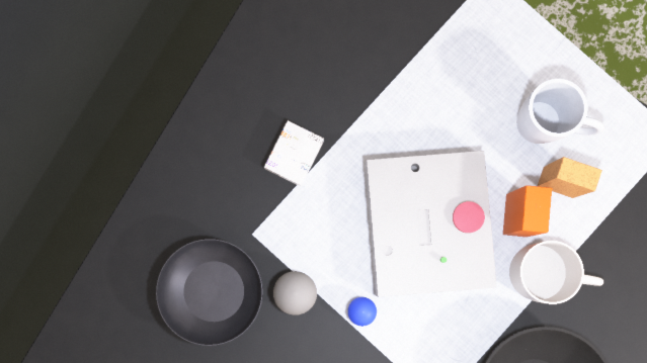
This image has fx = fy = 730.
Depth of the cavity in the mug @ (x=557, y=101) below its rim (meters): 0.08 m
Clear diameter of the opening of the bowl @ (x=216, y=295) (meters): 0.13 m
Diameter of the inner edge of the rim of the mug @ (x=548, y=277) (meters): 0.08 m
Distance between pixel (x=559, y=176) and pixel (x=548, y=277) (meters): 0.15 m
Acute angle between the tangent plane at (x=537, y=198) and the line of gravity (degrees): 90 deg
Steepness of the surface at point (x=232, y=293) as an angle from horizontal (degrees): 0 deg
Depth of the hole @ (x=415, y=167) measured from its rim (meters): 0.02 m
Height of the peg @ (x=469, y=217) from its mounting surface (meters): 0.01 m
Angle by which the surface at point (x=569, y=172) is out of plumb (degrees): 90 deg
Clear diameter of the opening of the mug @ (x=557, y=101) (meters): 0.06 m
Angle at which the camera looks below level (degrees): 83 deg
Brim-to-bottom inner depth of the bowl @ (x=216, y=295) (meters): 0.04 m
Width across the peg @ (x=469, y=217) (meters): 0.04 m
